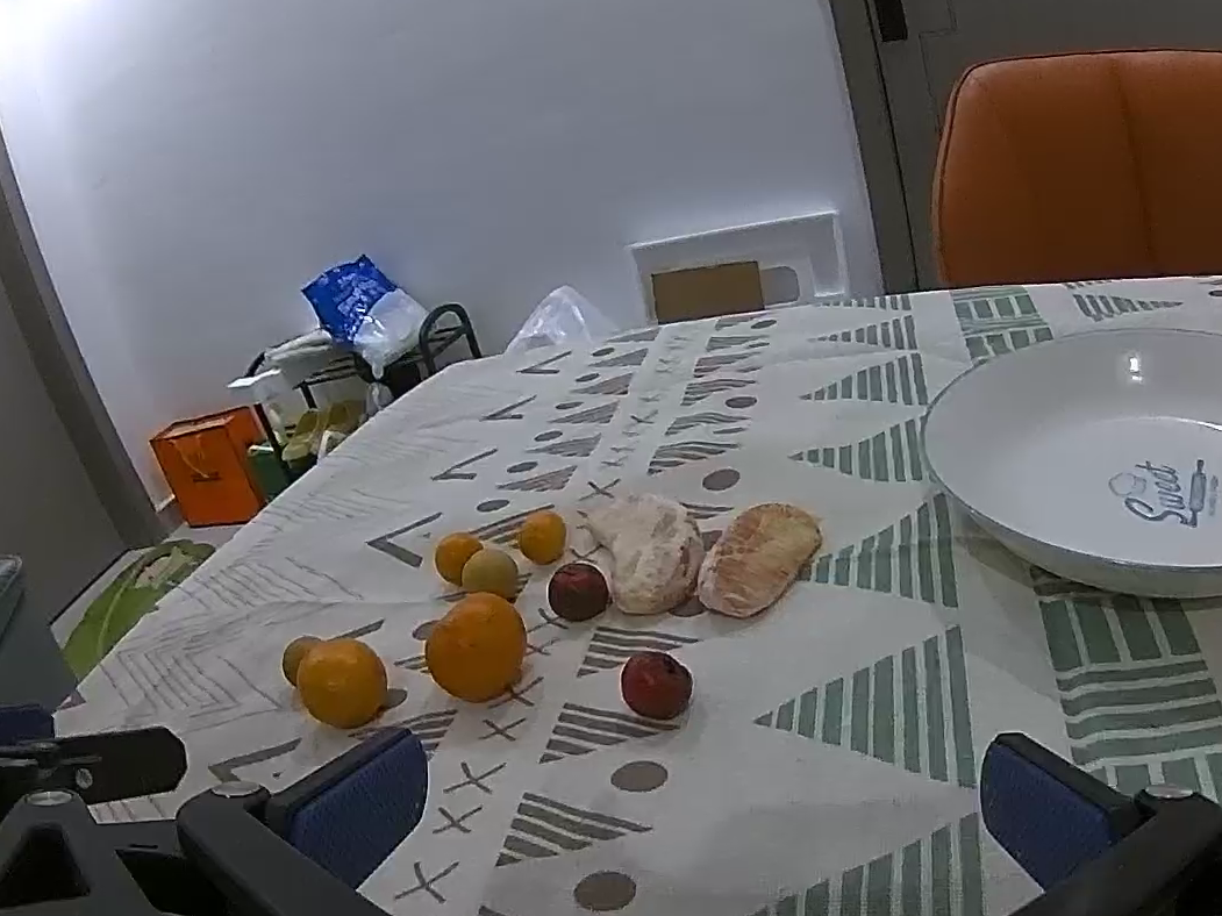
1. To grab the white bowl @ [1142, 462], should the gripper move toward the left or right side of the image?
Right
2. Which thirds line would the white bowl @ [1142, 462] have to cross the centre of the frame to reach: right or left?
Left
